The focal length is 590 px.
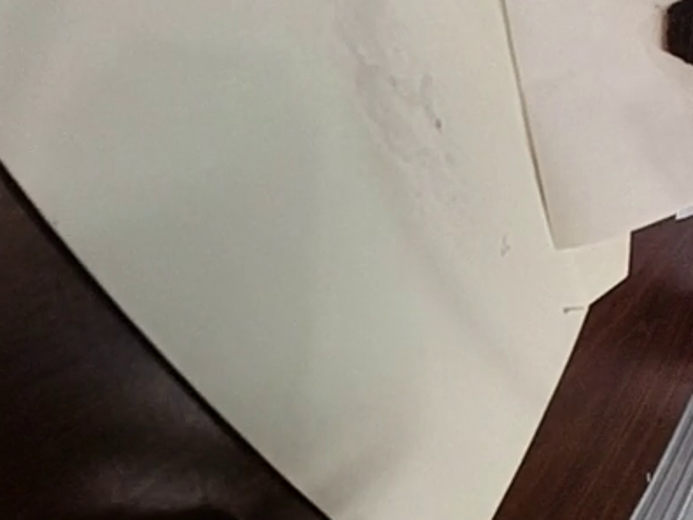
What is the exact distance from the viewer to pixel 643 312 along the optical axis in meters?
0.23

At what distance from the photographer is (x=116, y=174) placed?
79mm

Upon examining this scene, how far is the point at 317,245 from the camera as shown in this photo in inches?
4.13

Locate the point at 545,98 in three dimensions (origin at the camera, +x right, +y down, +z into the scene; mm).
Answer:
(54, -44, 151)

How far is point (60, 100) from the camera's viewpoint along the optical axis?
0.07 m

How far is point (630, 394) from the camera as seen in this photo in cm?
22.6

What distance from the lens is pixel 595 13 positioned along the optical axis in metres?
0.14

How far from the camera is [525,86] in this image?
0.15 metres

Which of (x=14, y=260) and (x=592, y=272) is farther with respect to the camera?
(x=592, y=272)

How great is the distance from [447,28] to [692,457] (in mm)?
330

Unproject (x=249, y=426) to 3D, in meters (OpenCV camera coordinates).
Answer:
(-0.016, 0.028, 0.096)

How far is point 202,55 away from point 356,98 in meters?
0.03

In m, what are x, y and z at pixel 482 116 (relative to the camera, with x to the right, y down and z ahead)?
(0.033, -0.035, 0.139)

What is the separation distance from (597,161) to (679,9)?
51 millimetres

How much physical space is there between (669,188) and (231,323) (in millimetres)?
146

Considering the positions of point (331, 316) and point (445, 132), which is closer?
point (331, 316)

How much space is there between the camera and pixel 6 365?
6.9cm

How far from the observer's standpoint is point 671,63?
0.15 meters

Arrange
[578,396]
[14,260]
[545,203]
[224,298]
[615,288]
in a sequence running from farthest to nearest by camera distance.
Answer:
[615,288] > [578,396] > [545,203] > [224,298] > [14,260]

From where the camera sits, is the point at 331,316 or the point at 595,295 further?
the point at 595,295

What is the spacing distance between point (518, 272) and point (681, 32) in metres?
0.08

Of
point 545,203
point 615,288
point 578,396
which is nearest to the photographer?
point 545,203
